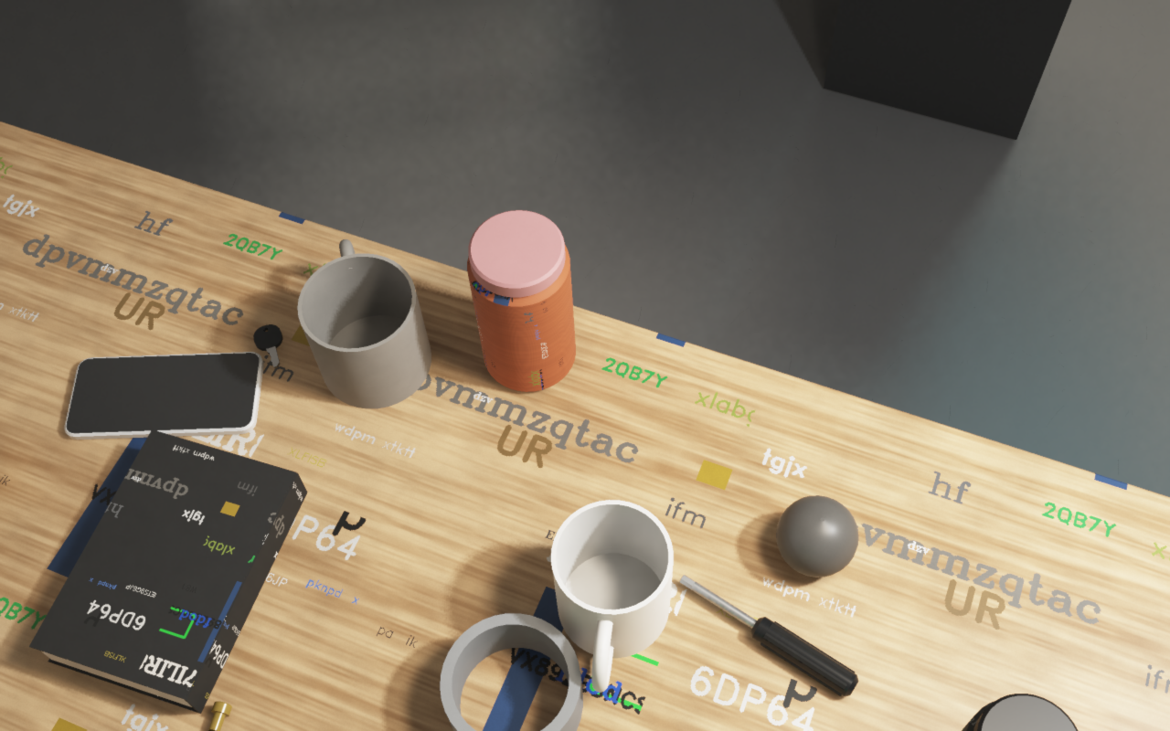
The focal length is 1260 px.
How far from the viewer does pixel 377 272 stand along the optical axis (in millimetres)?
962

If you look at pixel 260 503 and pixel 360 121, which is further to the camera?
pixel 360 121

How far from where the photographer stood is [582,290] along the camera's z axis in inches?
78.83

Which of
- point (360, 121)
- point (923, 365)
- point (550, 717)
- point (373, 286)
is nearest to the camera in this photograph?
point (550, 717)

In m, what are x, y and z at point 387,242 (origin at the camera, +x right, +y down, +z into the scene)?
(-0.325, -0.202, 2.062)

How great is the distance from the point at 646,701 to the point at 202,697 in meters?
0.30

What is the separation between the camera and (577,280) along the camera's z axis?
2012mm

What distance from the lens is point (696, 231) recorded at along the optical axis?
2.06 metres

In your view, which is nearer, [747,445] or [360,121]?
[747,445]

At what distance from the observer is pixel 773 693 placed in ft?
2.79

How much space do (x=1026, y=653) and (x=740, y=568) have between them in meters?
0.20

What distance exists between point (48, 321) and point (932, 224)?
1.45 m

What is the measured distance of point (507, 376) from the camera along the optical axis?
0.96m

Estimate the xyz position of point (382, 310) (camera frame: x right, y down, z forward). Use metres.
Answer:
(-0.162, -0.044, 1.008)

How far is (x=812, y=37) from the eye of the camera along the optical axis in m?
2.27

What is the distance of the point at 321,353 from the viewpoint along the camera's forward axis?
3.016ft

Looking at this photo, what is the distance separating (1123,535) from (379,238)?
4.627ft
